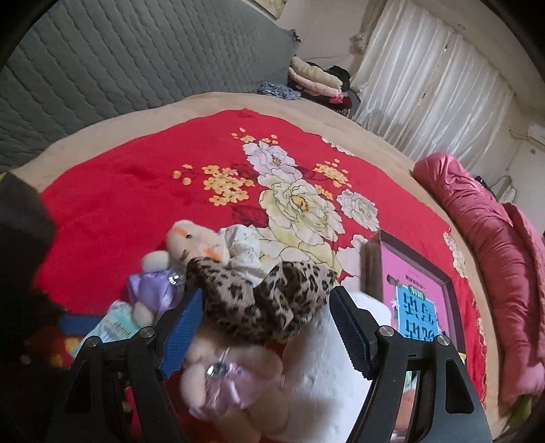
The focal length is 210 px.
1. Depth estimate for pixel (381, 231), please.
~12.2 inches
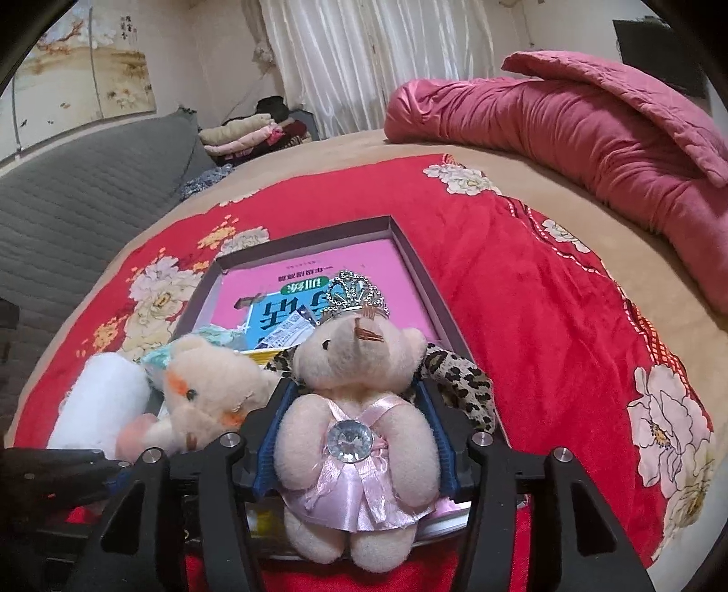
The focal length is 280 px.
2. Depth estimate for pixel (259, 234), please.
~17.2 inches
